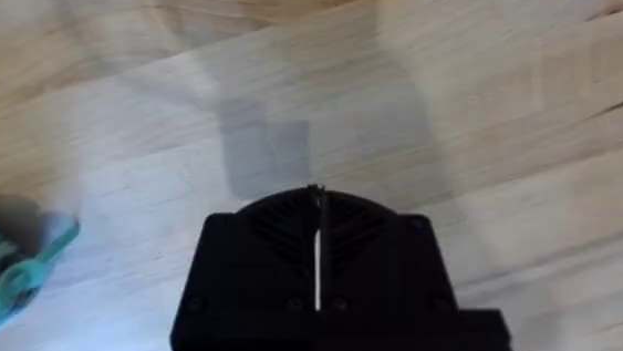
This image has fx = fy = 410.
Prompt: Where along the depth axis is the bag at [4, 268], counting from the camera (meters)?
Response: 0.225 m

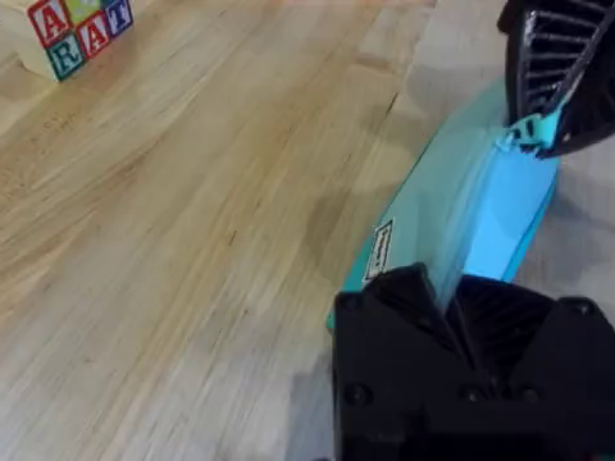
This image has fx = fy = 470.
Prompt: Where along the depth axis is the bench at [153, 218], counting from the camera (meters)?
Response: 0.294 m

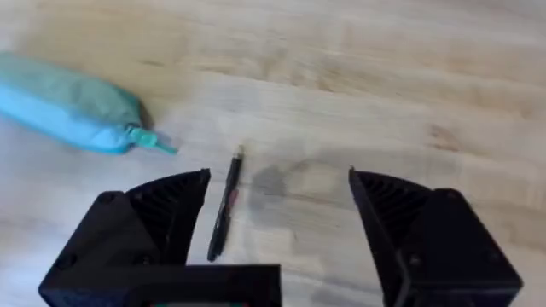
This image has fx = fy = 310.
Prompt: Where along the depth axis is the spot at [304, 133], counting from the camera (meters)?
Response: 0.386 m

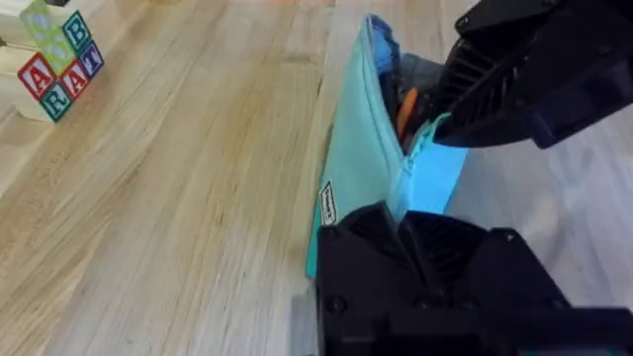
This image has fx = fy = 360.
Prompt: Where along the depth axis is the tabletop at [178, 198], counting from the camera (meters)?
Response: 0.295 m

